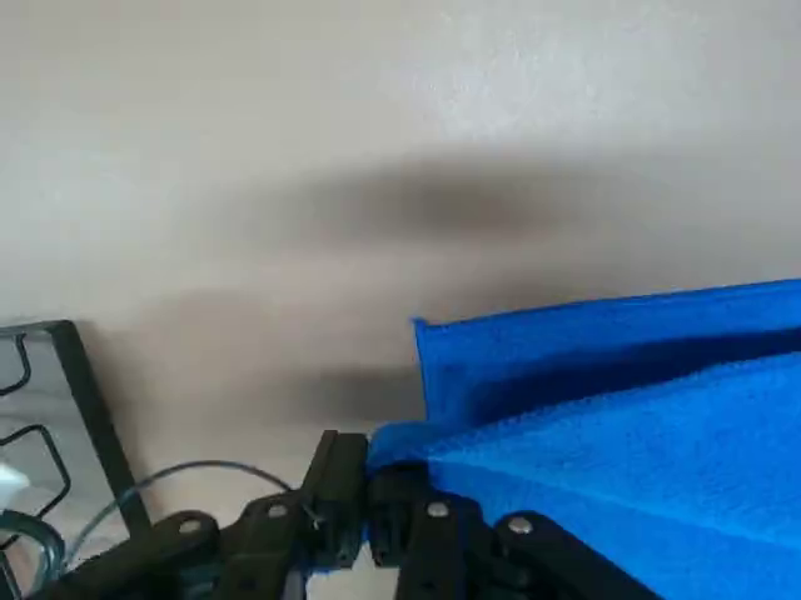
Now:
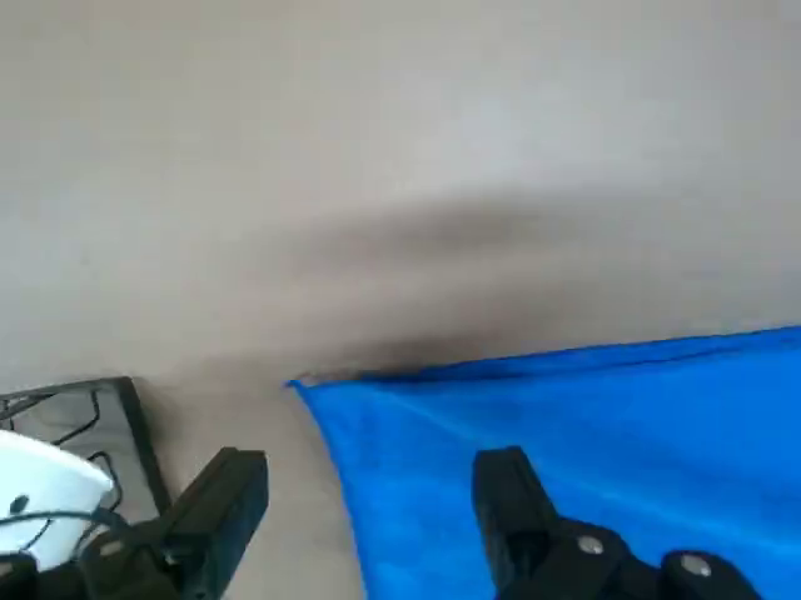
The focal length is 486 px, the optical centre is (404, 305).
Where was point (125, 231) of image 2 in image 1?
[45, 96]
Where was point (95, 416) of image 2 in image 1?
[24, 374]
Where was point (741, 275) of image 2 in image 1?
out of view
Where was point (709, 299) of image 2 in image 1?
out of view
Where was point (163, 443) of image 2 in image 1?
[122, 410]
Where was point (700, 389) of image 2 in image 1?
out of view
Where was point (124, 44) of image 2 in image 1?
out of view
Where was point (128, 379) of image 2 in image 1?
[69, 323]
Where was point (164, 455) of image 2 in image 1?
[125, 427]
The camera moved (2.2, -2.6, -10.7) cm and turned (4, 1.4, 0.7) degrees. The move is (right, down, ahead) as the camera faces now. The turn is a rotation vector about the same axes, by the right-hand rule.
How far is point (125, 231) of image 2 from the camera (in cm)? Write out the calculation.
Same point in image 1: (45, 96)
Lens distortion: small
Corrected for the turn = (45, 96) rotated by (-4, -1.4, -0.7) degrees = (34, 136)
Shift in y = 136 - 231 = -95 px
Pixels from centre = 136 - 305 = -169 px
Depth = (focal length * move down - pixels from centre * move ahead) / shift = (486 * (-2.6) - (-169) * (-10.7)) / (-95) = (-1263.6 - 1808.3) / (-95) = -3071.9 / (-95) = 32.3 cm
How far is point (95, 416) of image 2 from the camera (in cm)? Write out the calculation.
Same point in image 1: (24, 374)
Lens distortion: small
Corrected for the turn = (24, 374) rotated by (-4, -1.4, -0.7) degrees = (0, 416)
Shift in x = 0 - 95 = -95 px
Pixels from centre = 0 - 404 = -404 px
Depth = (focal length * move right - pixels from centre * move ahead) / shift = (486 * 2.2 - (-404) * (-10.7)) / (-95) = (1069.2 - 4322.8) / (-95) = -3253.6 / (-95) = 34.2 cm
